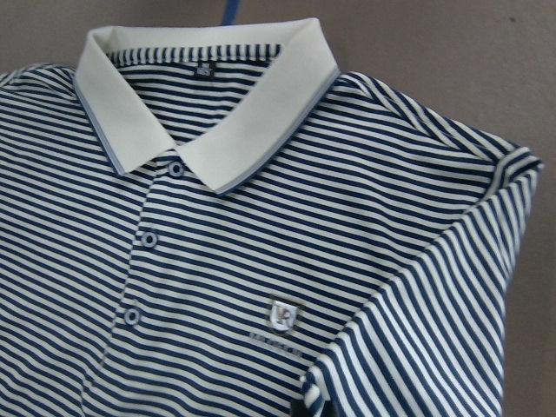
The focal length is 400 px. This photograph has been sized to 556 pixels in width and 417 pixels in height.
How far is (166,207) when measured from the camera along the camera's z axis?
26.0cm

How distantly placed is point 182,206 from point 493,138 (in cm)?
19.1

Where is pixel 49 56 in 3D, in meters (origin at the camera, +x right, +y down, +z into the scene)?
(-0.183, -0.120, 0.318)

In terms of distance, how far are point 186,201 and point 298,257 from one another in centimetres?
8.2

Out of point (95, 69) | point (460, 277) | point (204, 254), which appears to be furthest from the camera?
point (95, 69)

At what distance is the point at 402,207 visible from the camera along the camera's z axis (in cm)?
23.3

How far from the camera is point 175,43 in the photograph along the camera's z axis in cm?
27.9

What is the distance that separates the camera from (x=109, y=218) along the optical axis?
27.3 cm

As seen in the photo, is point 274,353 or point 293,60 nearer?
point 274,353

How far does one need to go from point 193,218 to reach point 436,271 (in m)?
0.148

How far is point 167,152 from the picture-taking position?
0.264 m

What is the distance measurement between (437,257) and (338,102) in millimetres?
117

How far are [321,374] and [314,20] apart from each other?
211mm

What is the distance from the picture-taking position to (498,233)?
196mm

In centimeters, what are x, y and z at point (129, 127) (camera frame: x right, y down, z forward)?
(-10.2, -5.4, 27.3)

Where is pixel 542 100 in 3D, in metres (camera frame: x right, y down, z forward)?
(0.153, -0.062, 0.233)

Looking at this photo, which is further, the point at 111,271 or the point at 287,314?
the point at 111,271

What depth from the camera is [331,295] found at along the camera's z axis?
0.230m

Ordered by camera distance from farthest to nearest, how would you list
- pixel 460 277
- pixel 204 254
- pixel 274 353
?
pixel 204 254, pixel 274 353, pixel 460 277

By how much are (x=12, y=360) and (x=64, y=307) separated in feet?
0.160

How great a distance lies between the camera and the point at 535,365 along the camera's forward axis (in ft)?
0.679

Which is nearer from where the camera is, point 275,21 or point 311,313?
point 311,313

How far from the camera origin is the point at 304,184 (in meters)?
0.250
